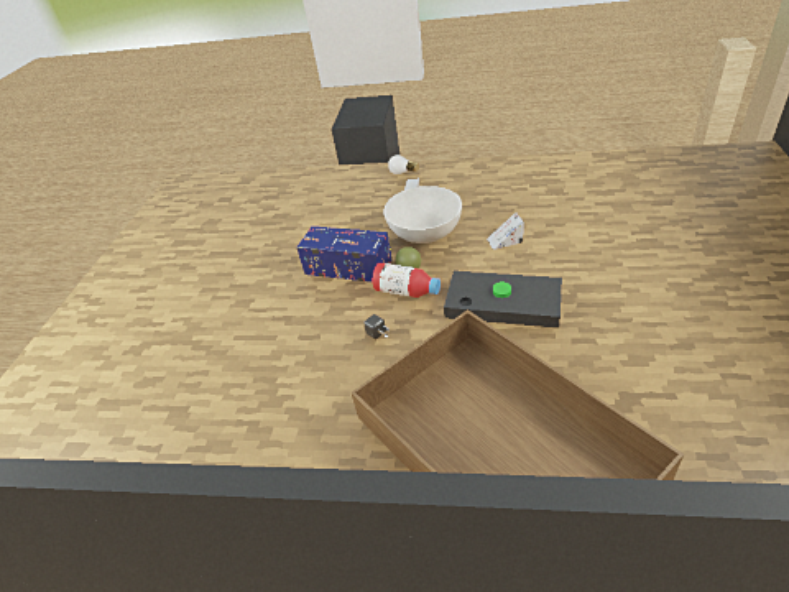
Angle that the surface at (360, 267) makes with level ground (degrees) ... 90
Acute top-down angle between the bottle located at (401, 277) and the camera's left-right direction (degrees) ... 22
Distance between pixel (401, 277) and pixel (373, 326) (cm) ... 12
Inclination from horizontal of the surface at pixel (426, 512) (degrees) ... 88
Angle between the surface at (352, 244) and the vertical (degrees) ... 88
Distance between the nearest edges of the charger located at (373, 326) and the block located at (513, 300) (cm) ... 11
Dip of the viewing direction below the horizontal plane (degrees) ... 41
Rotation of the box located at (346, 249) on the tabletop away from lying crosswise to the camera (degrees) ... 18
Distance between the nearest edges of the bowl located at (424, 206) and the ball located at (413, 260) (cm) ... 3
